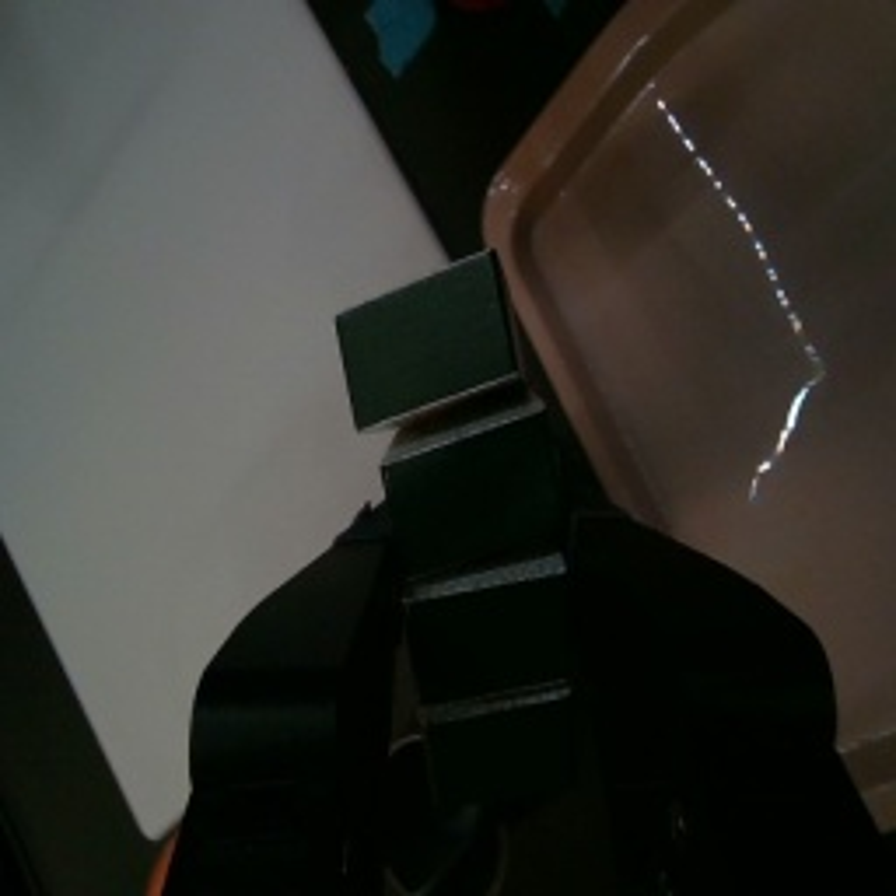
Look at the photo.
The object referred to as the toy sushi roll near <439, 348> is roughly 3.5cm long.
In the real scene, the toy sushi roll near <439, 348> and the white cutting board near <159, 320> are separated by 21.6cm, point to point.
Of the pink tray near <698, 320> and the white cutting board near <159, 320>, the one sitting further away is the white cutting board.
